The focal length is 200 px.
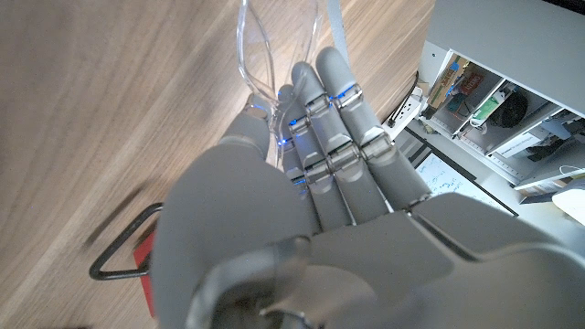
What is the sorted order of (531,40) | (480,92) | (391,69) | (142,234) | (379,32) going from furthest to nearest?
1. (480,92)
2. (531,40)
3. (391,69)
4. (379,32)
5. (142,234)

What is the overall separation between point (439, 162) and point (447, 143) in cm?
25.6

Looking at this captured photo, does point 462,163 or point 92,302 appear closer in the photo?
point 92,302

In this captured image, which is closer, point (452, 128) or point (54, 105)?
point (54, 105)

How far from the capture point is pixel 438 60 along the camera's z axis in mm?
1431

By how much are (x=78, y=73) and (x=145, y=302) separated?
408 mm

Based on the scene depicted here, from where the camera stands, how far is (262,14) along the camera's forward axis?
0.616ft

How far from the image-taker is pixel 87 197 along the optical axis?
0.189 meters

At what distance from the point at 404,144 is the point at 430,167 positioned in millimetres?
342

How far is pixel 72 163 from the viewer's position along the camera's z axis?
164 mm

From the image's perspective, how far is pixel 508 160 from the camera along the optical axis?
1794mm

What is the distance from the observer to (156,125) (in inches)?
7.45

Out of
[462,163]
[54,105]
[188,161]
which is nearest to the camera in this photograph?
[54,105]

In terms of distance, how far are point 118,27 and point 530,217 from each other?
284.4 cm

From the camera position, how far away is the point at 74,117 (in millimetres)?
147

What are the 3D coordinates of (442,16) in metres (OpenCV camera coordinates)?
(1.012, -0.982, 1.371)

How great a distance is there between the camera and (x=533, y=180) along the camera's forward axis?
5.231ft

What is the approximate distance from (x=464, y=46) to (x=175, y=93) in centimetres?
177.2

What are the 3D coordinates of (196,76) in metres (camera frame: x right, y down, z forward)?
(-0.089, -0.082, 0.185)

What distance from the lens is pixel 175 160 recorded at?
22.6cm

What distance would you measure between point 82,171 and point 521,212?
2805 mm

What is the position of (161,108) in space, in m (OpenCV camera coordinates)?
(-0.119, -0.055, 0.182)
